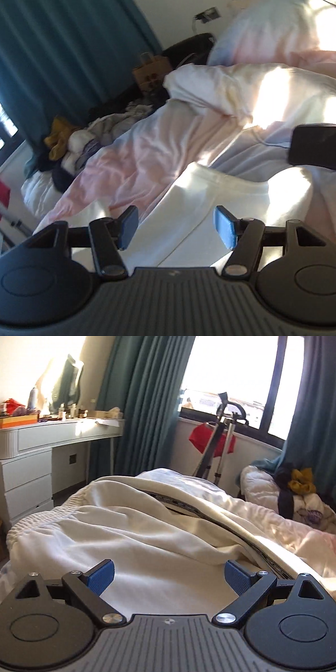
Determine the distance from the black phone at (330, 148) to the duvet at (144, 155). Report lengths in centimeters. 40.8 cm
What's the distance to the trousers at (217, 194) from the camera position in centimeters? 31.9 cm
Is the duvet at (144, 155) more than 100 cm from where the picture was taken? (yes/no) No
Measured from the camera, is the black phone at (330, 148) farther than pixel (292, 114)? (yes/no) No
